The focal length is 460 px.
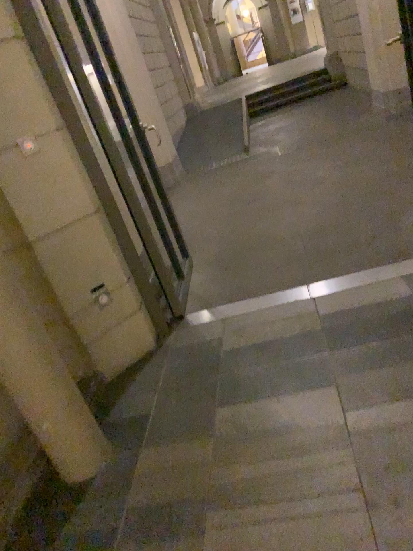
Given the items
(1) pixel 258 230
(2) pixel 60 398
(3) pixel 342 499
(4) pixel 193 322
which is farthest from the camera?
(1) pixel 258 230

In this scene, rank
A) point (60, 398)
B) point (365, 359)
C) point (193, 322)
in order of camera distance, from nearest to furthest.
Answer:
point (60, 398) < point (365, 359) < point (193, 322)

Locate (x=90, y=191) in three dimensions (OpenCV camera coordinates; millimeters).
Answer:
(-565, -383, 2242)

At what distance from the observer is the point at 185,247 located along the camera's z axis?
3658mm

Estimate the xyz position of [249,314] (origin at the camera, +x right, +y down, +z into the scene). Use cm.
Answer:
(25, 25, 254)

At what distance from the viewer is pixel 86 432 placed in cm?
177

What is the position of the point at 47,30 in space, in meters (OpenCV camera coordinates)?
(-0.71, -1.08, 2.05)

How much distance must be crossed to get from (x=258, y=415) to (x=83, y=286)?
104 cm

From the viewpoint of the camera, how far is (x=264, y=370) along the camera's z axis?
2039mm

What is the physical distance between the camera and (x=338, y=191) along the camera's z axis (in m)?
3.87

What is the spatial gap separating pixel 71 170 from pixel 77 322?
29.0 inches

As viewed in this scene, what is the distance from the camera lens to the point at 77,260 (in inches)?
86.7

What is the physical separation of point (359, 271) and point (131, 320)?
130 centimetres

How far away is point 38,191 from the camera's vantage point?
204 centimetres

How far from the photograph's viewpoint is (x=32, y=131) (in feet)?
6.54

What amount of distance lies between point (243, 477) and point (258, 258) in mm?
1811

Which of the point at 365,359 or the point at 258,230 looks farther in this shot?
the point at 258,230

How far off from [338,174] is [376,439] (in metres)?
3.21

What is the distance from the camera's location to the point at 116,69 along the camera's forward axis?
9.68ft

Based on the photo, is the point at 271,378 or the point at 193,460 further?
the point at 271,378

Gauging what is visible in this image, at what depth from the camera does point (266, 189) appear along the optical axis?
4.67 m

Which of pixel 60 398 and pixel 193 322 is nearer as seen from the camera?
pixel 60 398

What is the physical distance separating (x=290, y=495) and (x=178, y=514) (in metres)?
0.38
